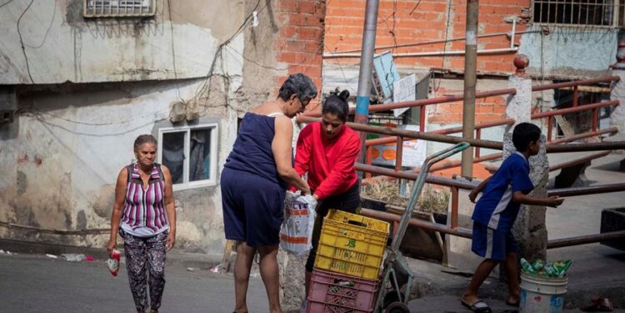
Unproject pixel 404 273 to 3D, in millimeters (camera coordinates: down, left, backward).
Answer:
(820, -647, -6266)

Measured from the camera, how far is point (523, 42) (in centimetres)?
1888

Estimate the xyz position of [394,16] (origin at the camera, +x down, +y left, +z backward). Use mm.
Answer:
(-2874, -1685, -18297)

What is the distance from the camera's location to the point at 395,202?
9.90 meters

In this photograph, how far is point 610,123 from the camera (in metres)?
14.6

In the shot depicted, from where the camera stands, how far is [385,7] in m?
18.2

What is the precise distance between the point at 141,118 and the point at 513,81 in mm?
5256

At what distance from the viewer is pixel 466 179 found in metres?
7.23

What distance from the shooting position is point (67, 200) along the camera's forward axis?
1081 centimetres

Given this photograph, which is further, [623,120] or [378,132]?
[623,120]

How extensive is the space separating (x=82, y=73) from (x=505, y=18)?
10.7 m

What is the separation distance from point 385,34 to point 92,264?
9980 mm

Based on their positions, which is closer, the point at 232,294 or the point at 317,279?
the point at 317,279

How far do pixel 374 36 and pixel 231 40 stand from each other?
9.51 feet

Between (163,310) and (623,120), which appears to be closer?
(163,310)

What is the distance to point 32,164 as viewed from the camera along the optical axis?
34.5ft

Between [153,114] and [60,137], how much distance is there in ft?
4.11

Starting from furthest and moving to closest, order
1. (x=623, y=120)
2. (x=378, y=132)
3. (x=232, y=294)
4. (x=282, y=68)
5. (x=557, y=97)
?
(x=557, y=97), (x=623, y=120), (x=282, y=68), (x=232, y=294), (x=378, y=132)

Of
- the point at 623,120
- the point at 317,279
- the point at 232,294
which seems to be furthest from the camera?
the point at 623,120

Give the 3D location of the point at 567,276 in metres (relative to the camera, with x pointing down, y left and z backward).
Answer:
(0.96, -2.05, -7.15)

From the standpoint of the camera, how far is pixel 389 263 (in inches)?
236

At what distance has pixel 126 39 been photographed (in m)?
10.9

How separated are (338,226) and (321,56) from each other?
6.14 m
